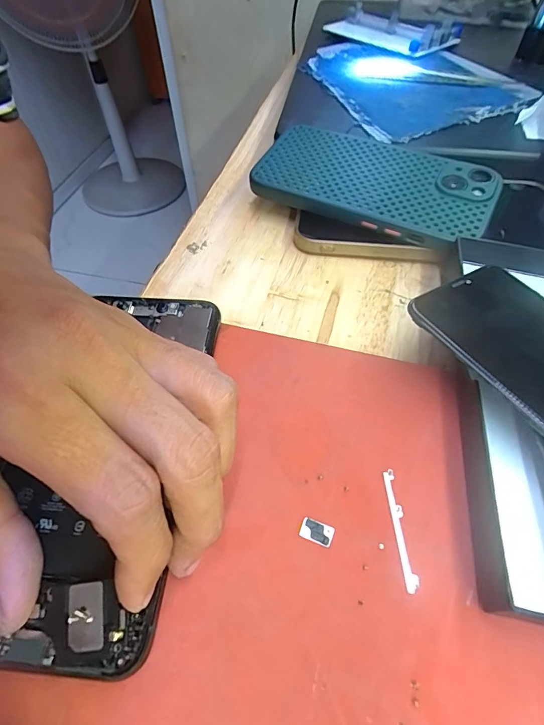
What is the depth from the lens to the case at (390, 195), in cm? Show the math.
Edges: (258, 160), (492, 216)
True size across the line of sight ≈ 15.1 cm
Size in pixels = sqrt((492 - 258)^2 + (216 - 160)^2) = 241 px
Focal length ≈ 400 px
Distance = focal length * true size / size in pixels = 400 * 15.1 / 241 = 25.1 cm
